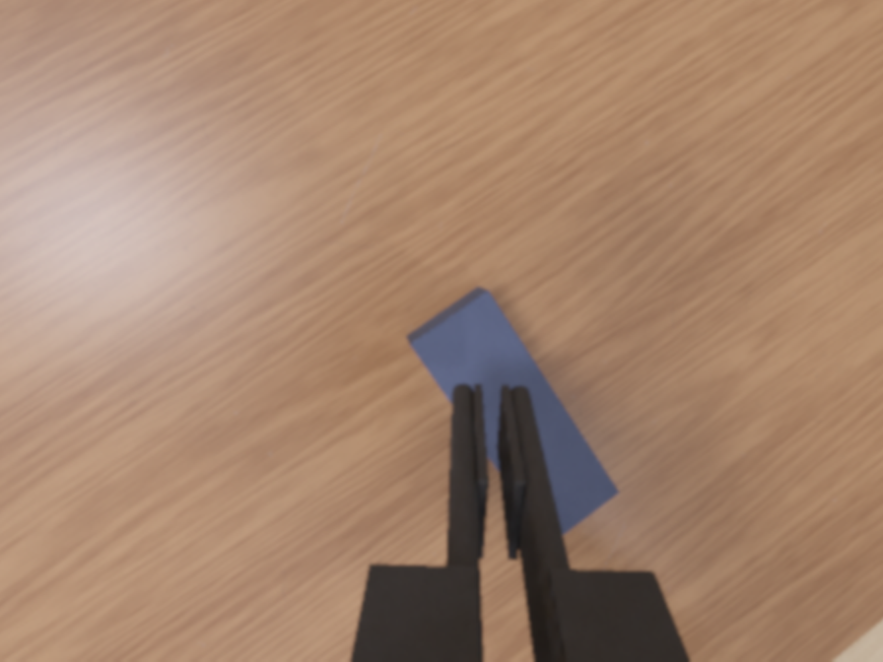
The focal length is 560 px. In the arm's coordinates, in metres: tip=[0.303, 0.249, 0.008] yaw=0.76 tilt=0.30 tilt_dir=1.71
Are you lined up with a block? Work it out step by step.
Block: at (494, 360)
Spot straight below the gripper: (467, 386)
Gap right in the image ≈ 0.008 m
Gap up in the image ≈ 0.008 m
Image right, in the arm's axes = (cos(yaw), sin(yaw)) = (cos(0.76), sin(0.76)) = (0.725, 0.689)
Image up, in the arm's axes = (-sin(yaw), cos(yaw)) = (-0.689, 0.725)
Move = gap right × image right + gap up × image up = 0.008 × (0.725, 0.689) + 0.008 × (-0.689, 0.725) = (0.000, 0.011) m
Target = tip + move = (0.303, 0.249) + (0.000, 0.011) = (0.303, 0.260) m
Length of the move = √(0.000² + 0.011²) = 0.011 m
Lined up (within 0.02 m)? 0.011 < 0.02, so yes
